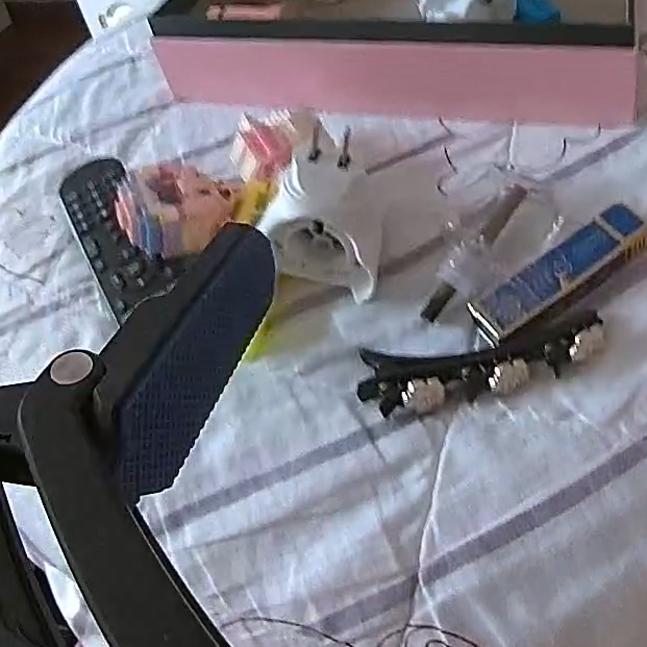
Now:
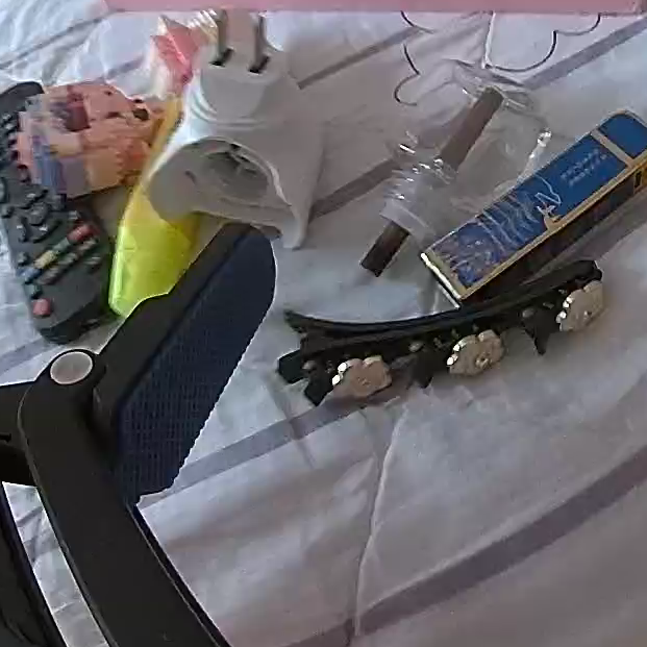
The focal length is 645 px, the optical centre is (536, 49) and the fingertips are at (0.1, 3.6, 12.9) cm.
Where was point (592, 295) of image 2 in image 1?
[595, 335]
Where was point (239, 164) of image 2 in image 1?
[317, 236]
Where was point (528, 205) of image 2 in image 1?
[548, 271]
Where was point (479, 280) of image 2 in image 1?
[512, 325]
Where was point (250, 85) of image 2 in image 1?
[338, 178]
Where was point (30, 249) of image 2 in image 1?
[127, 297]
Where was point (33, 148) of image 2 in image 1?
[136, 216]
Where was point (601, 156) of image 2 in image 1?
[602, 236]
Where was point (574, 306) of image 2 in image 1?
[582, 343]
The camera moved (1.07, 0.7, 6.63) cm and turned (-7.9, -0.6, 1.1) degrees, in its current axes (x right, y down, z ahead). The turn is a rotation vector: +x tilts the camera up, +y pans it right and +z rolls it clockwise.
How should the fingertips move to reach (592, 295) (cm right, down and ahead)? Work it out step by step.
Match in image 1: (595, 335)
Lens distortion: too large to triangulate
Estimated depth ≈ 15.9 cm
Right of the camera ≈ 1.5 cm
Down from the camera ≈ 6.4 cm
From the fingertips = (right, down, depth) − fingertips = (1.5, 6.4, 15.9) − (0.1, 3.6, 12.9) = (1.4, 2.8, 3.0) cm
Between the fingers? no
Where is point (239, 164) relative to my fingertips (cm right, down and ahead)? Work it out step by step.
Match in image 1: (317, 236)
Lens distortion: too large to triangulate
Estimated depth ≈ 18.6 cm
Right of the camera ≈ -9.4 cm
Down from the camera ≈ 3.6 cm
From the fingertips = (right, down, depth) − fingertips = (-9.4, 3.6, 18.6) − (0.1, 3.6, 12.9) = (-9.5, 0.0, 5.7) cm
Between the fingers? no
